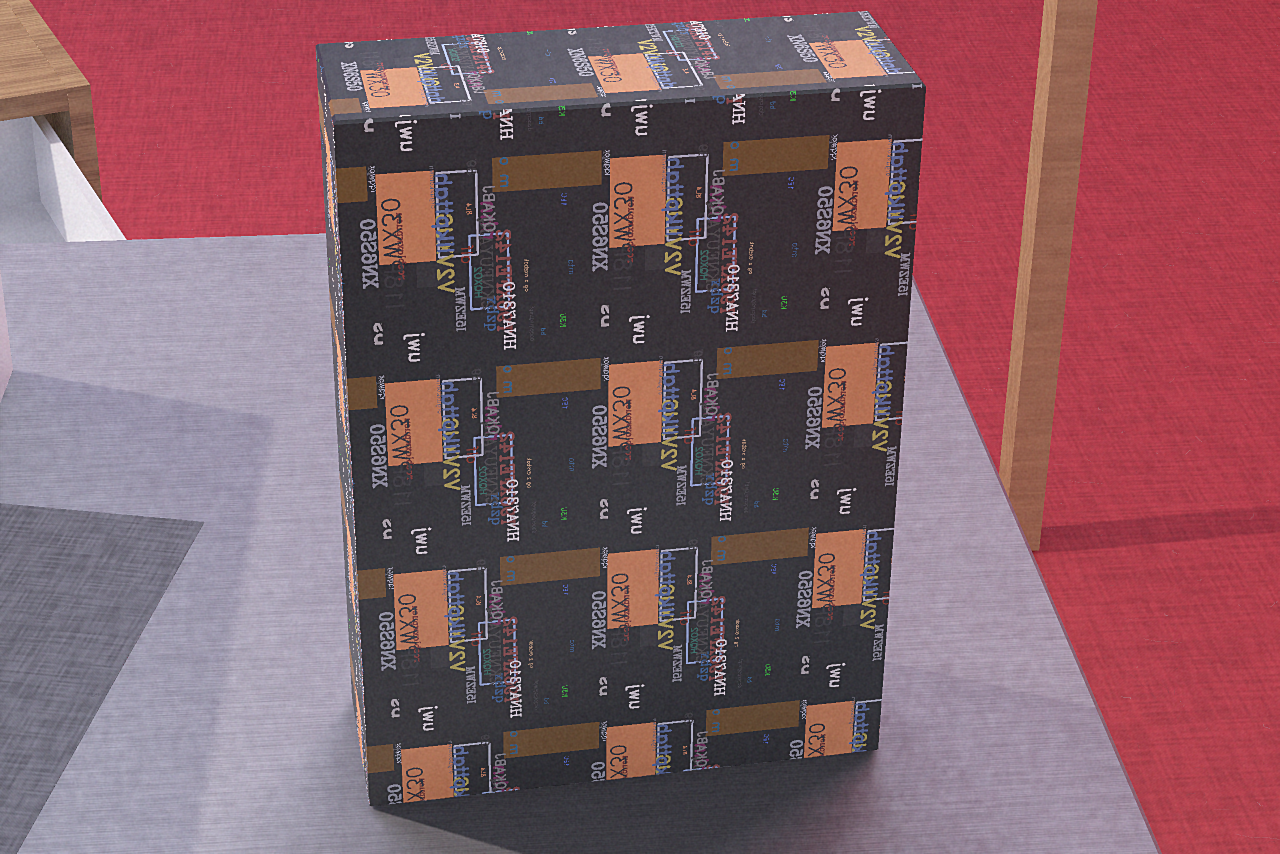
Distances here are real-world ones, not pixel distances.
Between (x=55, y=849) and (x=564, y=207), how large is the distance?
240 mm

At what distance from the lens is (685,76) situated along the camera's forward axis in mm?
660

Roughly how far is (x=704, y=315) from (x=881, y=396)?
59 millimetres

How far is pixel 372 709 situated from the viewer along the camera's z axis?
722 millimetres

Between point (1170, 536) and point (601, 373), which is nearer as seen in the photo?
point (601, 373)

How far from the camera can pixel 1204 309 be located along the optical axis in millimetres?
2691

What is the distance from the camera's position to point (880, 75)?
0.662 meters

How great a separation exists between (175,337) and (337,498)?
142 mm

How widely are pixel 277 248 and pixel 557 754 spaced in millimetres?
386

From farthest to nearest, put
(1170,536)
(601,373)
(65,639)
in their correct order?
(1170,536) → (65,639) → (601,373)

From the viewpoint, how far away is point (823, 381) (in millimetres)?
697

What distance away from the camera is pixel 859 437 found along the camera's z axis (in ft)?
2.324

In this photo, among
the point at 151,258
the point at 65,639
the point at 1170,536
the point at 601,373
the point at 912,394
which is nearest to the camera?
the point at 601,373

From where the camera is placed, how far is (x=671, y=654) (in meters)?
0.733

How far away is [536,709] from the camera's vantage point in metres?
0.733

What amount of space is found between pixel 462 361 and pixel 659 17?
281.0cm

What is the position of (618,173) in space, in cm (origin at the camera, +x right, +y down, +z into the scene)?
(-0.6, -6.6, 65.4)

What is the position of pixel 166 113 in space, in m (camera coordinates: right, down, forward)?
(-0.586, -0.388, 3.121)

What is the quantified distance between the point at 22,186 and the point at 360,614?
1.213m

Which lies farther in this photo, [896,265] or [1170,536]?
[1170,536]

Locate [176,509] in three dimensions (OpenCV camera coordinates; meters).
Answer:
(-0.162, 0.029, 0.882)

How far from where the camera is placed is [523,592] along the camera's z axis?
71.2 cm

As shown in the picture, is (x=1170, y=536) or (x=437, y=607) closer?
(x=437, y=607)
